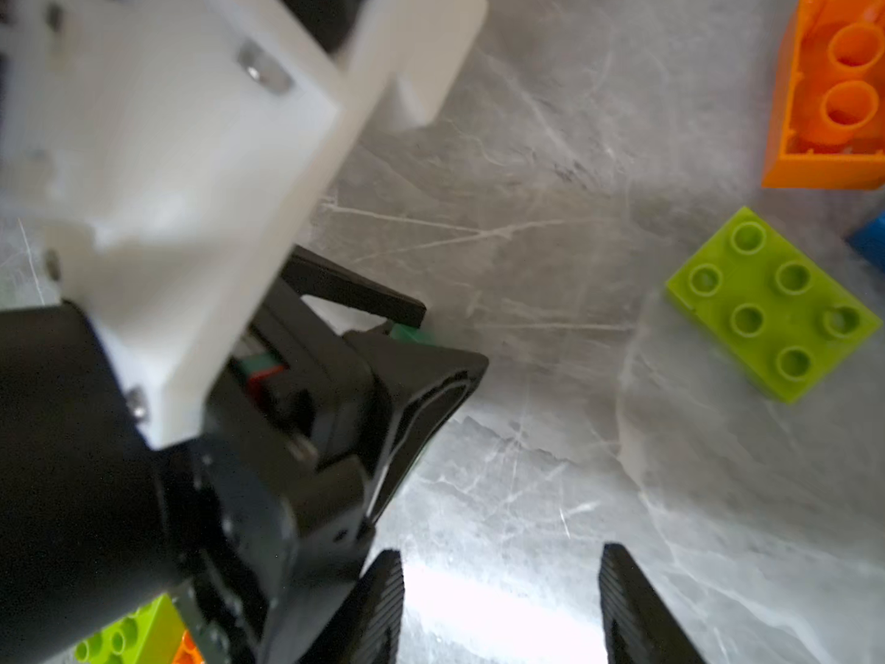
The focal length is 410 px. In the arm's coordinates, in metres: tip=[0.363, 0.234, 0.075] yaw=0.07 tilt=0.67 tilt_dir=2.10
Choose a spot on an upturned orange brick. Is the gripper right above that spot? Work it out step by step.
Upturned orange brick: at (848, 90)
Where the gripper would land: (548, 503)
Gap right in the image: about 0.092 m
Gap up in the image: about 0.119 m
Image right, in the arm's axes = (cos(yaw), sin(yaw)) = (cos(0.07), sin(0.07)) = (0.998, 0.070)
Image up, in the arm's axes = (-sin(yaw), cos(yaw)) = (-0.070, 0.998)
Move = gap right * image right + gap up * image up = 0.092 * (0.998, 0.070) + 0.119 * (-0.070, 0.998) = (0.083, 0.125) m
New position = tip + move = (0.363, 0.234) + (0.083, 0.125) = (0.446, 0.359) m
Length of the move = sqrt(0.083^2 + 0.125^2) = 0.150 m
Lined up (within 0.02 m)? 0.150 >= 0.02, so no
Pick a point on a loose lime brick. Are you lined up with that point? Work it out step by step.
Loose lime brick: at (772, 302)
Where the gripper would land: (548, 503)
Gap right in the image: about 0.071 m
Gap up in the image: about 0.063 m
Image right, in the arm's axes = (cos(yaw), sin(yaw)) = (cos(0.07), sin(0.07)) = (0.998, 0.070)
Image up, in the arm's axes = (-sin(yaw), cos(yaw)) = (-0.070, 0.998)
Move = gap right * image right + gap up * image up = 0.071 * (0.998, 0.070) + 0.063 * (-0.070, 0.998) = (0.066, 0.068) m
New position = tip + move = (0.363, 0.234) + (0.066, 0.068) = (0.429, 0.302) m
Length of the move = sqrt(0.066^2 + 0.068^2) = 0.095 m
Lined up (within 0.02 m)? 0.095 >= 0.02, so no
